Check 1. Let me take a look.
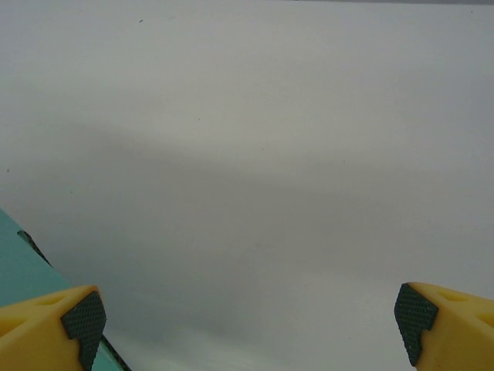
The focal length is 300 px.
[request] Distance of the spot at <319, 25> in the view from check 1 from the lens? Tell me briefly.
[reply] Somewhere near 35.6 centimetres.
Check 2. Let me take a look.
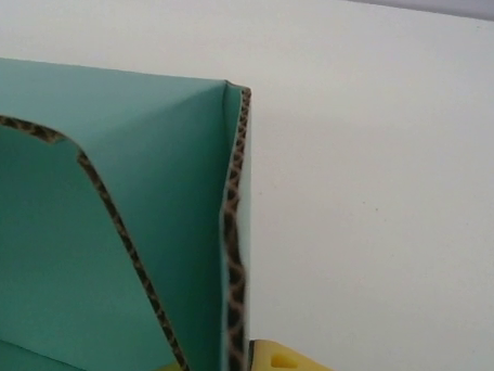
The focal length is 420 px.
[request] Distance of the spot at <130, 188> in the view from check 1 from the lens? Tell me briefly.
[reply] Looks like 29.0 centimetres.
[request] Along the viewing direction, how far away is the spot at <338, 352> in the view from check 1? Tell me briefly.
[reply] Close to 20.6 centimetres.
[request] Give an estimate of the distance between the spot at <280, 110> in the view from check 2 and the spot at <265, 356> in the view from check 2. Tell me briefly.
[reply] I'd say 25.2 centimetres.
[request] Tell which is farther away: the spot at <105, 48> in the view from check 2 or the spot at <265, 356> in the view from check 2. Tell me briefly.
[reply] Looks like the spot at <105, 48> in the view from check 2.
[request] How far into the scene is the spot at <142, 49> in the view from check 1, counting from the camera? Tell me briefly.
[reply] The depth is 38.2 centimetres.
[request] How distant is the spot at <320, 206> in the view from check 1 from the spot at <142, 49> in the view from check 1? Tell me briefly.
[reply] ~30.2 centimetres
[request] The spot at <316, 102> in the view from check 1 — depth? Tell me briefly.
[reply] The spot at <316, 102> in the view from check 1 sits about 30.5 centimetres away.
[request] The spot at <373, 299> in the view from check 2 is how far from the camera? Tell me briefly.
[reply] 24.1 centimetres from the camera.
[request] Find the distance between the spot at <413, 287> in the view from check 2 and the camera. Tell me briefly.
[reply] The depth is 24.7 centimetres.
